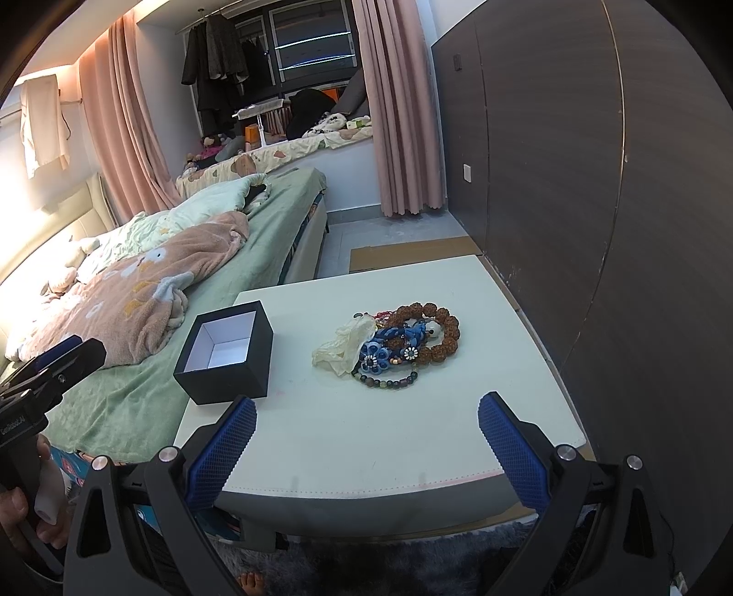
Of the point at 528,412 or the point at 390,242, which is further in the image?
the point at 390,242

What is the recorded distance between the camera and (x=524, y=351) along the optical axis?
0.944 ft

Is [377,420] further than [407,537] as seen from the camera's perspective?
No

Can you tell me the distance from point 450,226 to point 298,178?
0.940 meters

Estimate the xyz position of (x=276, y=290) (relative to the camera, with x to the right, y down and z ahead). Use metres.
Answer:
(-0.160, -0.043, 0.482)

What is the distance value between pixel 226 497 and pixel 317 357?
196 millimetres

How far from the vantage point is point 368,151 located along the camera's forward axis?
1608 millimetres

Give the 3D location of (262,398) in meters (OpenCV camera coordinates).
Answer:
(-0.122, 0.098, 0.304)

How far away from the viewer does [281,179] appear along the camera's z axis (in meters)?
1.401

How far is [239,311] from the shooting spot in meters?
0.361

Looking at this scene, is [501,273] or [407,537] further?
[501,273]

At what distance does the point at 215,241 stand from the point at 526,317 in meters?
1.054

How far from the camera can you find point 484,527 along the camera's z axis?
45.2 cm

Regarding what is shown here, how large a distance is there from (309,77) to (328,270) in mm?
2061

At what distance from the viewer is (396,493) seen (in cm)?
19.9

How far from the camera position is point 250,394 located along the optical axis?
0.987 feet

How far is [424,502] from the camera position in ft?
0.726

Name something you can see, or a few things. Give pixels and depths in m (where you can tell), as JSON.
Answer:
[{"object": "white table", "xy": [367, 440], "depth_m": 0.247}, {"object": "pink blanket", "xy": [137, 303], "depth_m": 0.411}, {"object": "dark wood wall panel", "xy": [595, 206], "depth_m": 0.458}, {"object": "brown bead bracelet", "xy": [438, 330]}, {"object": "crumpled cream pouch", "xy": [341, 350], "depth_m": 0.320}, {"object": "open black box", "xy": [225, 352], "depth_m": 0.369}]
